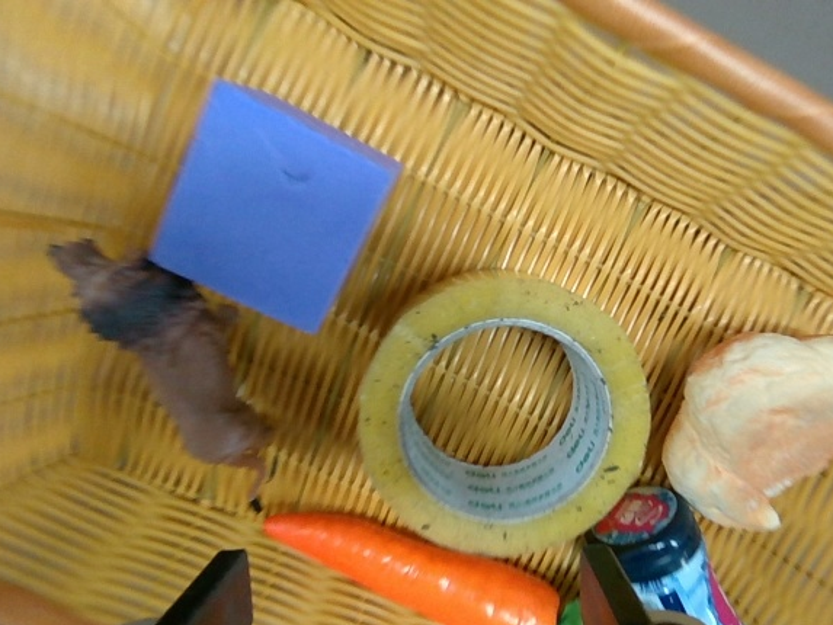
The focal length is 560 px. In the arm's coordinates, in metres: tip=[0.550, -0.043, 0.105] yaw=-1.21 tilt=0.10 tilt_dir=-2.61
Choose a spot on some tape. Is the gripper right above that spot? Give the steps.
Tape: pixel (505, 409)
Where the gripper would land: (422, 472)
Gap right in the image ~ 0.036 m
Gap up in the image ~ 0.013 m
Image right, in the arm's axes = (cos(yaw), sin(yaw)) = (cos(-1.21), sin(-1.21)) = (0.353, -0.936)
Image up, in the arm's axes = (-sin(yaw), cos(yaw)) = (0.936, 0.353)
Move = gap right * image right + gap up * image up = 0.036 * (0.353, -0.936) + 0.013 * (0.936, 0.353) = (0.025, -0.029) m
New position = tip + move = (0.550, -0.043) + (0.025, -0.029) = (0.575, -0.072) m
Length of the move = sqrt(0.025**2 + (-0.029)**2) = 0.038 m
Lined up (within 0.02 m)? 0.038 >= 0.02, so no
